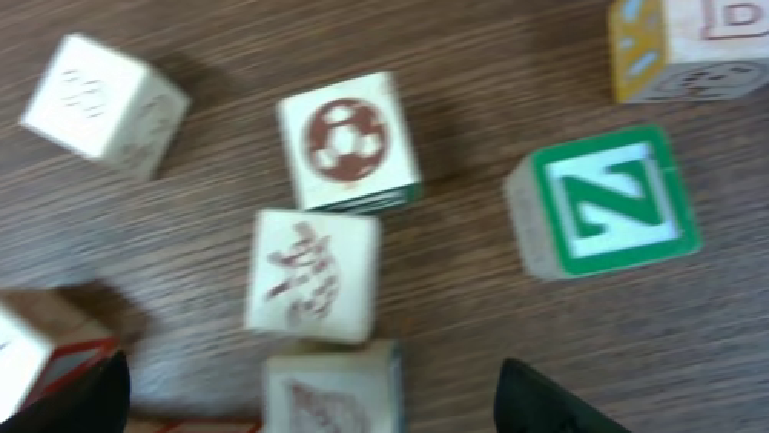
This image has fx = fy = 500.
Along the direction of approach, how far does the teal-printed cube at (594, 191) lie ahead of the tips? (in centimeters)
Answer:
3 centimeters
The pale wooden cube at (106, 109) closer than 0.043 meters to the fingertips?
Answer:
no
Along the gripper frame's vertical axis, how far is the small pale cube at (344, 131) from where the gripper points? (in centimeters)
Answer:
3 centimeters up
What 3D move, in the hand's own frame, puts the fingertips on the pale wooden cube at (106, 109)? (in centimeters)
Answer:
6 centimeters to the left, 4 centimeters up, 7 centimeters forward
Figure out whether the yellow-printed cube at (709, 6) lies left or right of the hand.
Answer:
right
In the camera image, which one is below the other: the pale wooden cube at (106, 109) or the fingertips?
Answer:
the fingertips
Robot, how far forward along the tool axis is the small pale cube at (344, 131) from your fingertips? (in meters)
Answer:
0.05 meters
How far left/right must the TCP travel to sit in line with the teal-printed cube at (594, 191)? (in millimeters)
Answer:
65 millimeters to the right
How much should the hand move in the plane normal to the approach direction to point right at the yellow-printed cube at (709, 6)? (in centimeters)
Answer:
9 centimeters to the right, 6 centimeters up
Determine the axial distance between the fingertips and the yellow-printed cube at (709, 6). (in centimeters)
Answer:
5 centimeters
